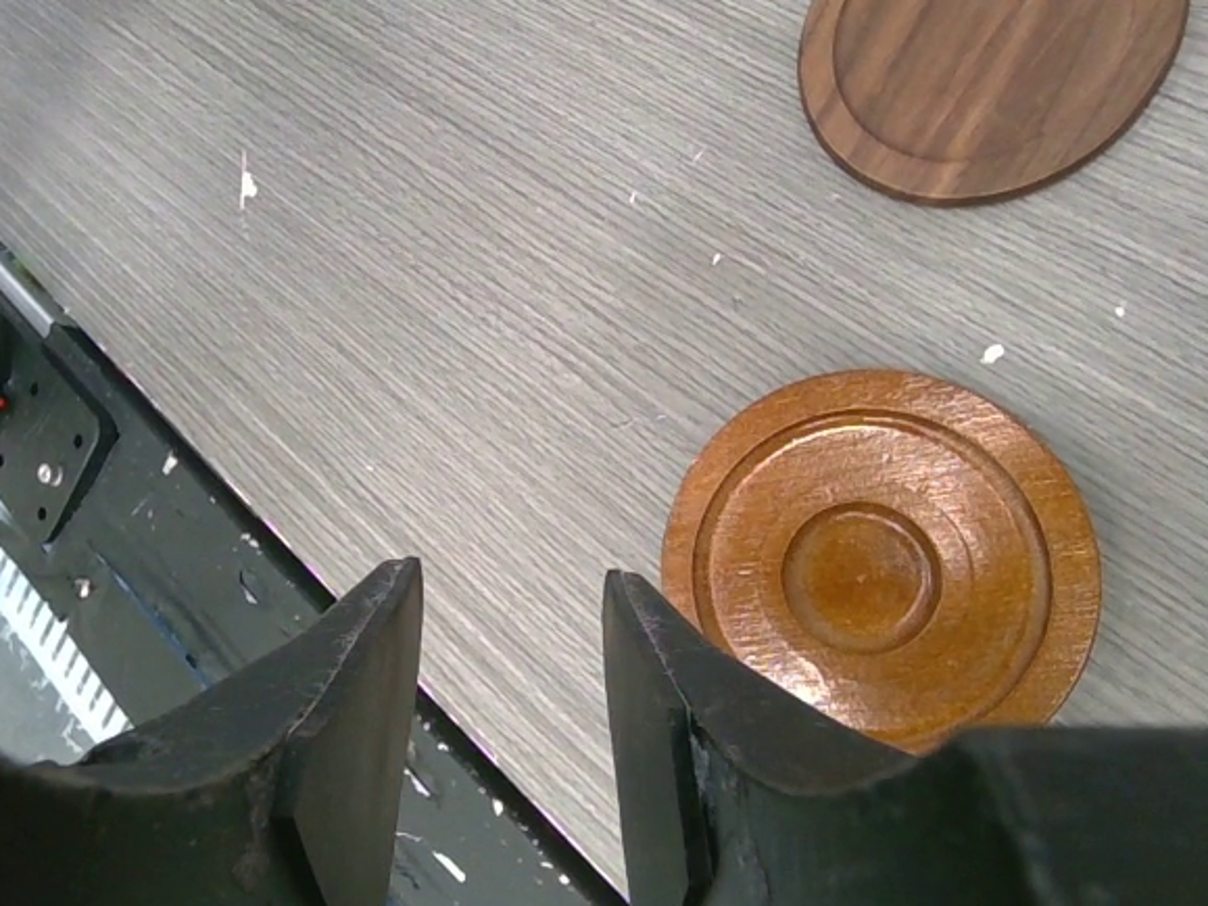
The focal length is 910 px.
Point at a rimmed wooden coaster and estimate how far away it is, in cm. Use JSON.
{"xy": [883, 564], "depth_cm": 23.8}
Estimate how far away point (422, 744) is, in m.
0.314
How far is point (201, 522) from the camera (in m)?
0.367
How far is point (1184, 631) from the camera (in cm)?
21.2
